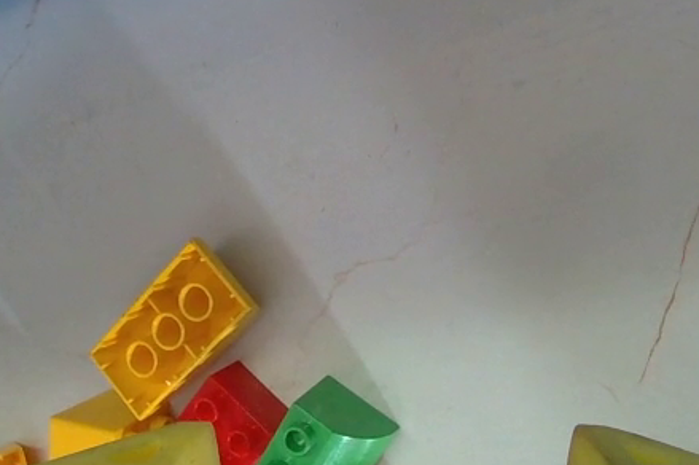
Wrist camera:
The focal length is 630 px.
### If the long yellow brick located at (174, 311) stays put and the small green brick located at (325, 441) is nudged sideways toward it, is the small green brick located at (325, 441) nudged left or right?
left

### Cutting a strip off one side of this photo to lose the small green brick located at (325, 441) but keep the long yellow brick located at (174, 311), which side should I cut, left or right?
right

